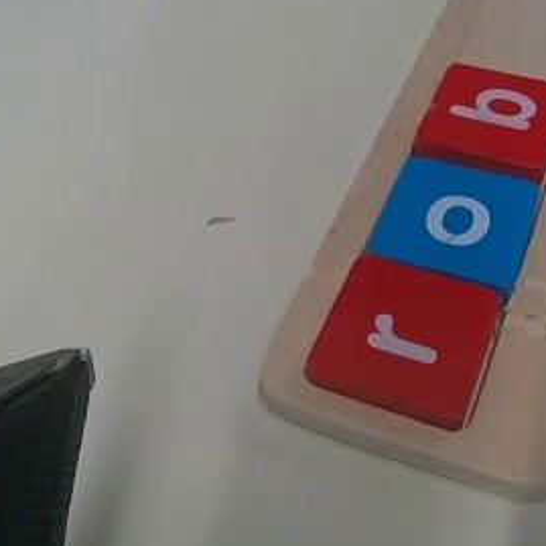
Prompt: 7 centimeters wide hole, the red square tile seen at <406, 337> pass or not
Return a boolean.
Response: true

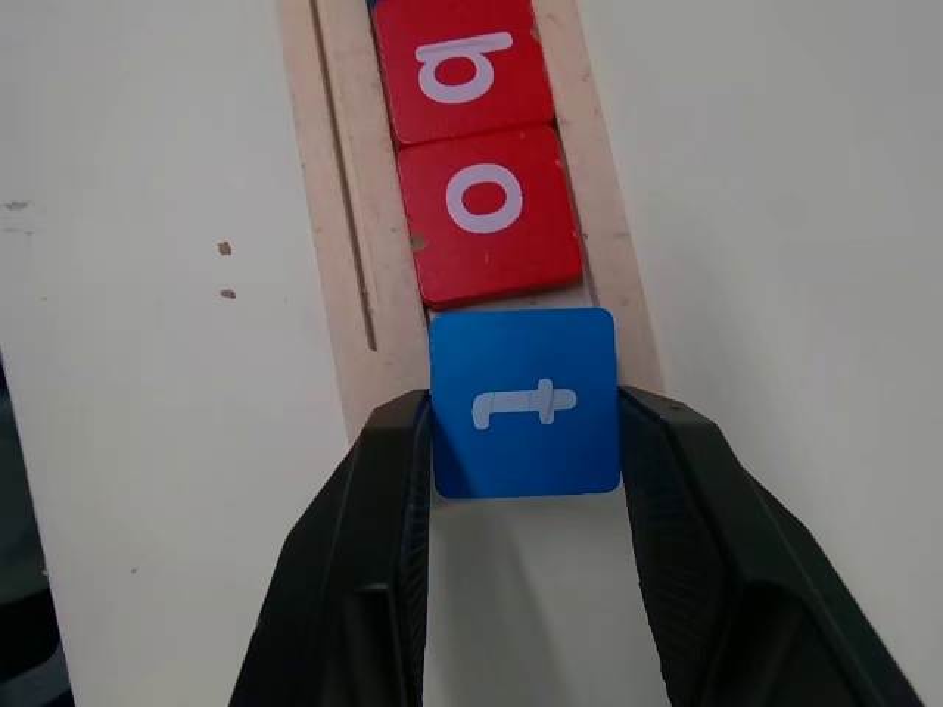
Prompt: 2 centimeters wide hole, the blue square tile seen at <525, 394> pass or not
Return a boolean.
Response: false

